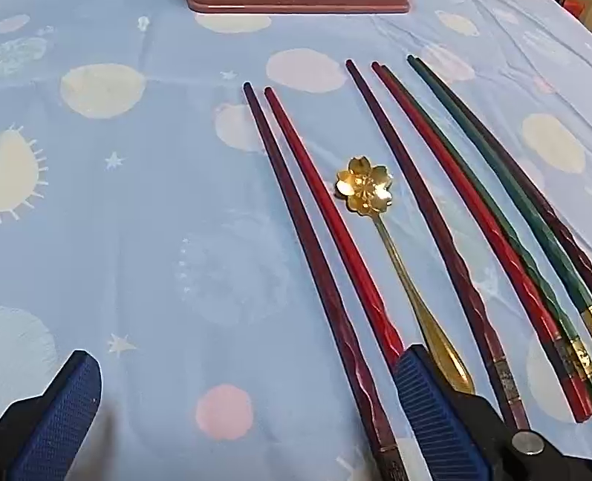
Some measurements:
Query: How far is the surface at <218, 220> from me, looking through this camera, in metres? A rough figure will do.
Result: 0.19
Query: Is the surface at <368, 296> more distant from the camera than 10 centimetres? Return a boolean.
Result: True
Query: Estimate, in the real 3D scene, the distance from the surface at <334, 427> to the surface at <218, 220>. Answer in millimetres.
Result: 97
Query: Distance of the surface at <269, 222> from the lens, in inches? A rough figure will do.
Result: 8
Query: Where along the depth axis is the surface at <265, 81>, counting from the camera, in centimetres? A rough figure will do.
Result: 25
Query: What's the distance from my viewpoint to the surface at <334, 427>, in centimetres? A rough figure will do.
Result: 15
